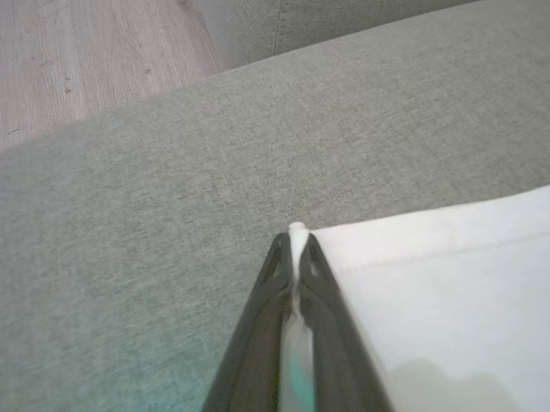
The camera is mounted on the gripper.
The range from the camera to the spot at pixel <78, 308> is 9.2 cm.
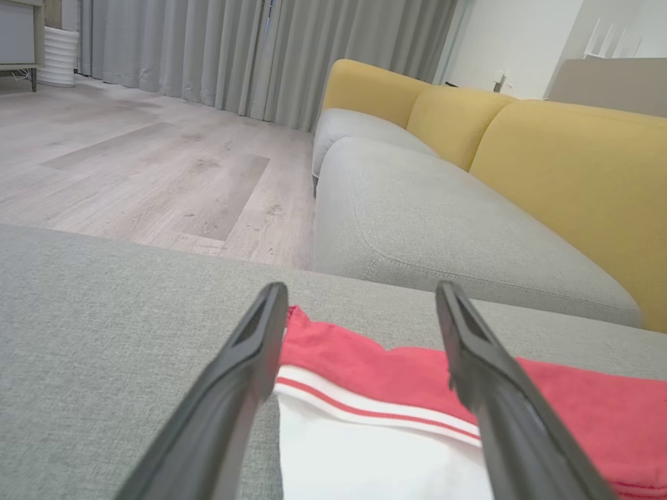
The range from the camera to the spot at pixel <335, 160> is 122.4 cm.
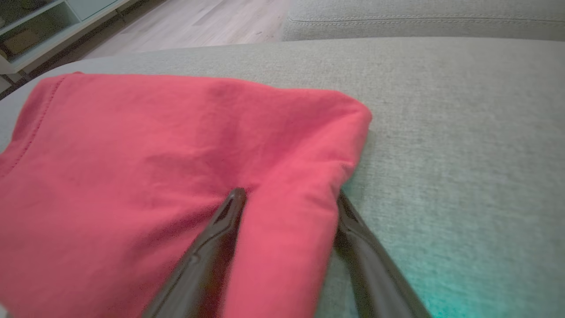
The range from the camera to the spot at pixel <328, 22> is 33.7 cm.
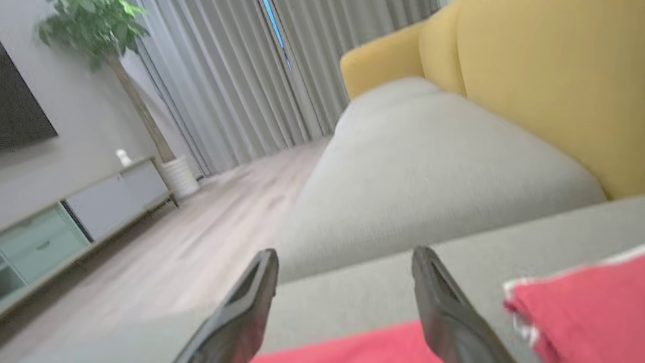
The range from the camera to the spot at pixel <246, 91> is 378.8 cm.
